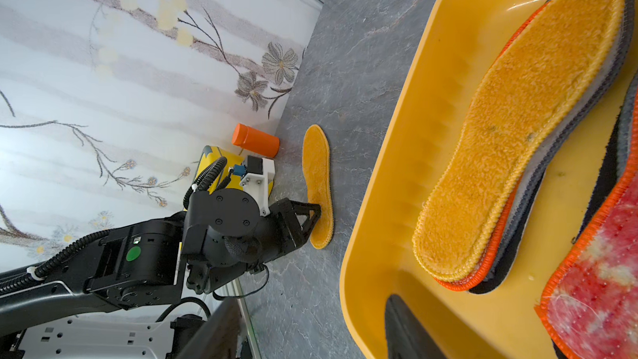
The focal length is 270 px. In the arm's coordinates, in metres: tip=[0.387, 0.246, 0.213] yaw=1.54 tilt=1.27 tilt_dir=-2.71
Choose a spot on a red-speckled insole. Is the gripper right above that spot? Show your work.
Red-speckled insole: at (608, 311)
Where the gripper would land: (537, 332)
Error right in the picture ≈ 0.046 m
Error up in the picture ≈ 0.008 m
Picture right, in the arm's axes = (cos(yaw), sin(yaw)) = (cos(1.54), sin(1.54)) = (0.031, 1.000)
Picture up, in the arm's axes = (-sin(yaw), cos(yaw)) = (-1.000, 0.031)
Move = error right × picture right + error up × picture up = 0.046 × (0.031, 1.000) + 0.008 × (-1.000, 0.031) = (-0.007, 0.046) m
Target = tip + move = (0.387, 0.246) + (-0.007, 0.046) = (0.380, 0.292) m
Length of the move = √((-0.007)² + 0.046²) = 0.047 m
Lined up (within 0.02 m)? 0.047 ≥ 0.02, so no
